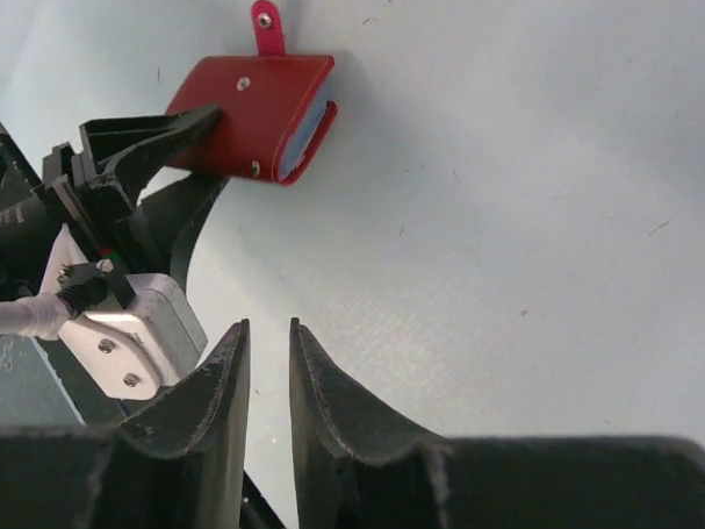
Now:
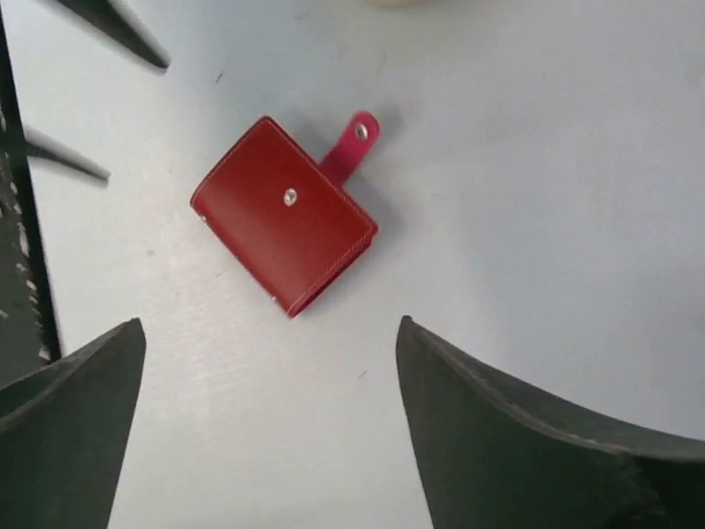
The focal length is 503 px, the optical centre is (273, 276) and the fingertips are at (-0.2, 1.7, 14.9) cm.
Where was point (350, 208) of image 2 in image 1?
[297, 60]
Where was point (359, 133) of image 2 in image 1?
[263, 22]
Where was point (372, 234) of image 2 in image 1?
[329, 64]
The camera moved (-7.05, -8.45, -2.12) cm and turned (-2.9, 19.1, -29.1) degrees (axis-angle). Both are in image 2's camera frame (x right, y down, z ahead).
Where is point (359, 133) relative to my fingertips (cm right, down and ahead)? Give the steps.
Match in image 1: (263, 22)
Lens distortion: small
With the camera's turn undone = (263, 22) rotated by (2.9, -19.1, 29.1) degrees = (235, -29)
Parallax in y = -29 - 133 = -162 px
Pixels from centre = -29 - 276 = -305 px
Depth = (focal length × move down - pixels from centre × move ahead) / parallax = (503 × (-8.45) - (-305) × (-2.12)) / (-162) = (-4250.35 - 646.6) / (-162) = -4896.95 / (-162) = 30.2 cm
Right of the camera = (x - centre x) × depth / focal length = (359 - 273) × 30.2 / 503 = 5.2 cm
Down from the camera = (y - centre y) × depth / focal length = (133 - 276) × 30.2 / 503 = -8.6 cm
Offset = (right, down, depth) - fingertips = (5.2, -8.6, 30.2) - (-0.2, 1.7, 14.9) = (5.4, -10.3, 15.3) cm
Between the fingers? no
